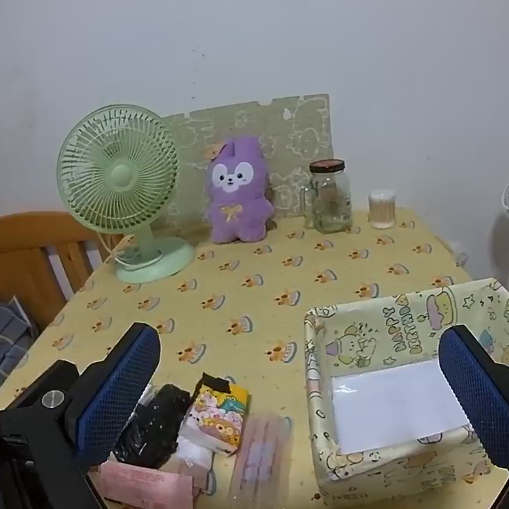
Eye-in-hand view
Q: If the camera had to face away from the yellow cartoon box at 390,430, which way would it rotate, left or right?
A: left
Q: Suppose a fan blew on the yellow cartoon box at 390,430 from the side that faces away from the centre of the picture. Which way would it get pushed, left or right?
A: left
